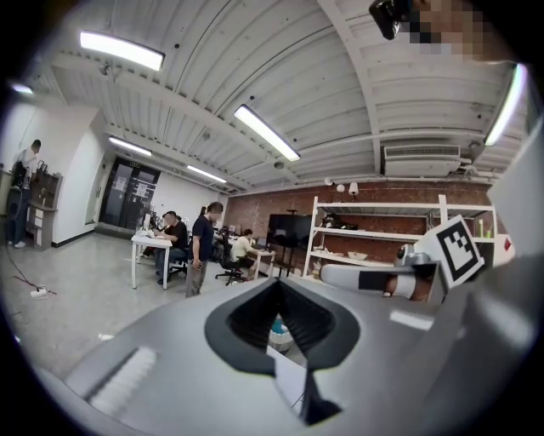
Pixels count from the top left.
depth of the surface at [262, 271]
3.43 metres.
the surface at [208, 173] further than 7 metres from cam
Nope.
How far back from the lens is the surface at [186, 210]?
It's roughly 4.28 metres from the lens.
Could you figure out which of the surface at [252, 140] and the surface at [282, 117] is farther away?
The surface at [252, 140], I'd say.
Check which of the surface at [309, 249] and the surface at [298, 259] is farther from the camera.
The surface at [298, 259], I'd say.
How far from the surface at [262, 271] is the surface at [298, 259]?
My estimate is 1.18 metres.
